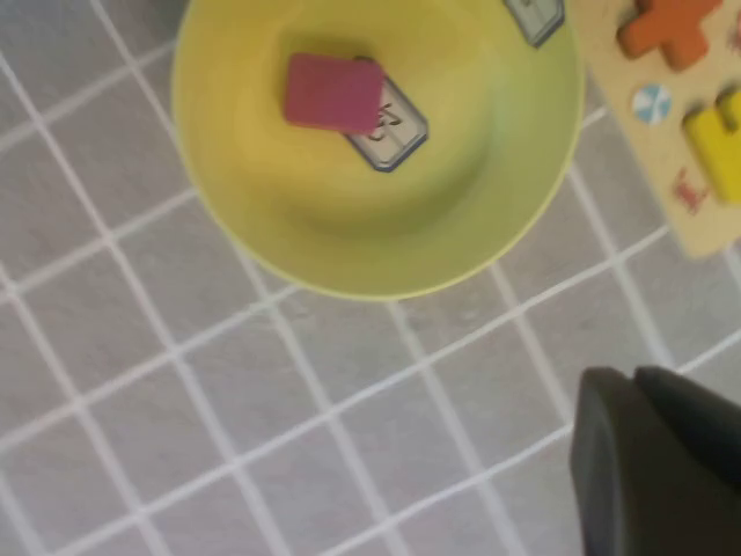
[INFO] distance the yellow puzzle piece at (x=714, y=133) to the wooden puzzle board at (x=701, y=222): 3.1 cm.
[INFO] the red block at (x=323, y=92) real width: 3.2 cm.
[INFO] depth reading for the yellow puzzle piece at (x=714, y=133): 24.3 cm.
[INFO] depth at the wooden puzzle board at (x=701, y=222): 25.2 cm.
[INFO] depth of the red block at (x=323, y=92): 23.6 cm.
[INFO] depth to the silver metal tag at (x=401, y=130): 24.8 cm.
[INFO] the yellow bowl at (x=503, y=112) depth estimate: 24.2 cm.
